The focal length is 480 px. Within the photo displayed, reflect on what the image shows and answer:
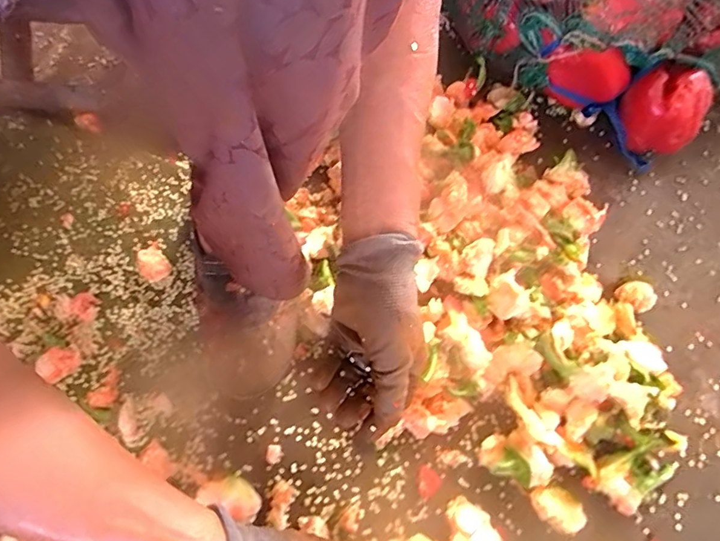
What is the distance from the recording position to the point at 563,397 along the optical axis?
0.452 meters

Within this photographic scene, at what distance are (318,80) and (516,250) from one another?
335 millimetres

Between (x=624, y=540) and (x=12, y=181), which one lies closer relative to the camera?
(x=624, y=540)

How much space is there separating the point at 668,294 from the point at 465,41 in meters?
0.355

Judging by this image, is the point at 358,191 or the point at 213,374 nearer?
the point at 358,191

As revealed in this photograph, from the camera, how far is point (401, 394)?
35.8cm

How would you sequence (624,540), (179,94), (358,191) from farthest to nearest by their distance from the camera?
1. (624,540)
2. (358,191)
3. (179,94)

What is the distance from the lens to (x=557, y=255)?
477 mm

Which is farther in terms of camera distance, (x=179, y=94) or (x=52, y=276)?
(x=52, y=276)

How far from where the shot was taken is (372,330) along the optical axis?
0.344 meters

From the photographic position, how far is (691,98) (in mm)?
491

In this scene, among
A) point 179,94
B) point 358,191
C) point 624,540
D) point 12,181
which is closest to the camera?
point 179,94

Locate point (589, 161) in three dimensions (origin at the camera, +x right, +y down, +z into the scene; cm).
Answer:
(27.1, -13.0, 57.4)

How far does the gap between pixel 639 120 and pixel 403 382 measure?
405 mm

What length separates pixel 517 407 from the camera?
1.465 ft

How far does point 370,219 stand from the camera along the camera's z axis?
0.341 meters

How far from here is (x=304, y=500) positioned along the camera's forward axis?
442 mm

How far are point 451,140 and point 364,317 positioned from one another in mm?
256

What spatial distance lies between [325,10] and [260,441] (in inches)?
15.84

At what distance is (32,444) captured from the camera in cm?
24.5

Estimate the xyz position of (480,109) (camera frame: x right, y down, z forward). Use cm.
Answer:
(13.5, -18.3, 54.2)

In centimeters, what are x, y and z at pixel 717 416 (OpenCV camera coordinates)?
(34.8, 14.1, 49.0)

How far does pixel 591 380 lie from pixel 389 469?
198 millimetres
